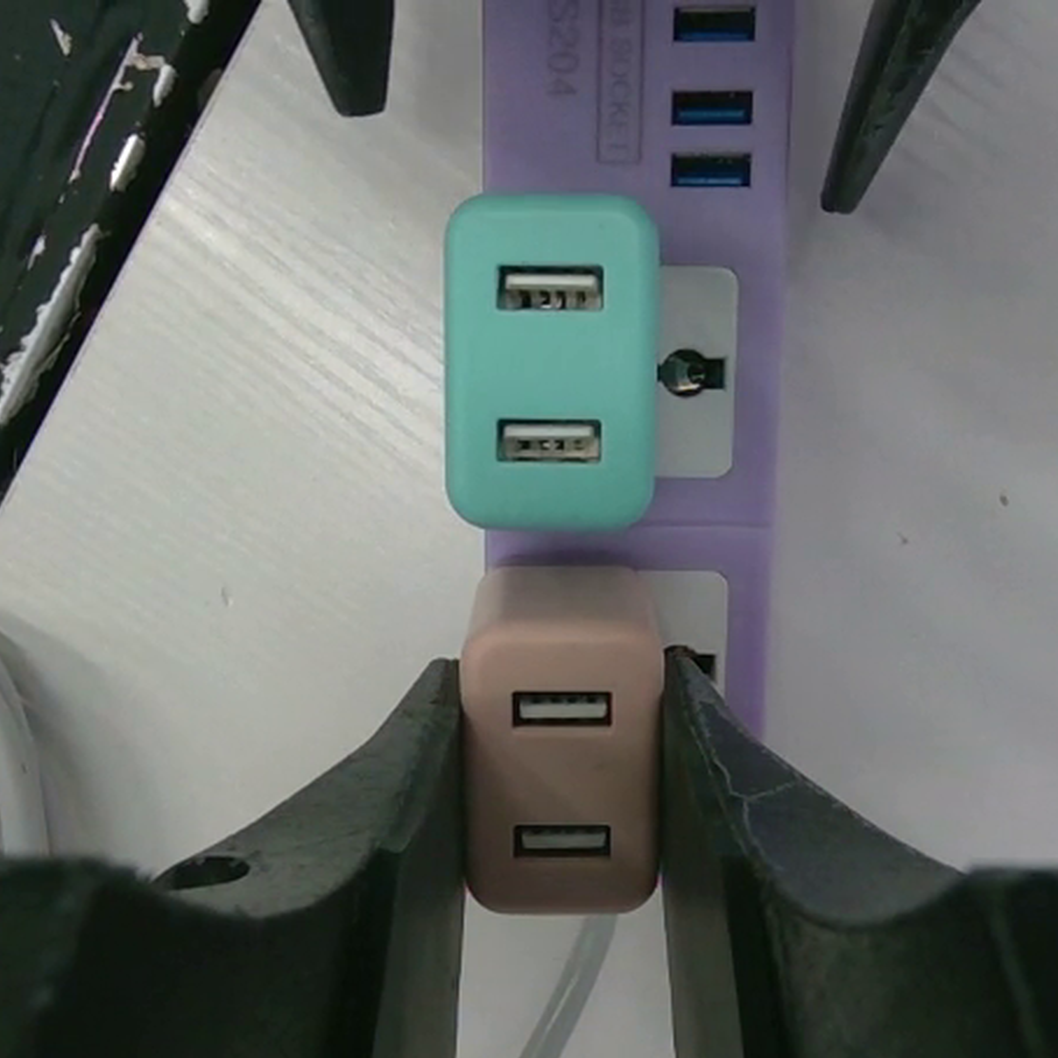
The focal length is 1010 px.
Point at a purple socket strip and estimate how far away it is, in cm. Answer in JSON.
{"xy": [590, 59], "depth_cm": 15.8}
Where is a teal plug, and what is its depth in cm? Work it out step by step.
Location: (548, 255)
Edge pixels: (552, 196), (552, 530)
Apparent size = 530 - 196 = 334 px
Actual size ≈ 3.9 cm
Distance from the camera = focal length * actual size / apparent size = 1010 * 3.9 / 334 = 11.8 cm
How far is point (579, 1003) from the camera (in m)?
0.233
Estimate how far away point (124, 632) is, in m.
0.222
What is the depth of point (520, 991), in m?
0.234
